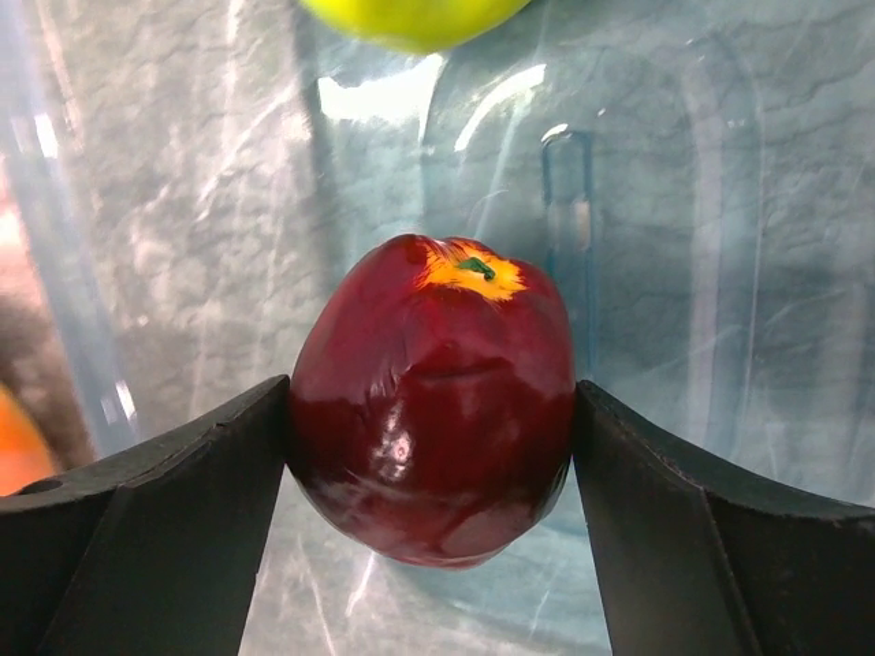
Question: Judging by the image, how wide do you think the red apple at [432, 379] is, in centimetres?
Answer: 6.5 centimetres

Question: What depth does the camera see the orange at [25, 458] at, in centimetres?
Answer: 23.8 centimetres

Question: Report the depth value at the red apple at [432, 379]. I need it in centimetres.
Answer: 10.7 centimetres

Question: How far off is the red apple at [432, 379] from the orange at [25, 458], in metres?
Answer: 0.233 metres

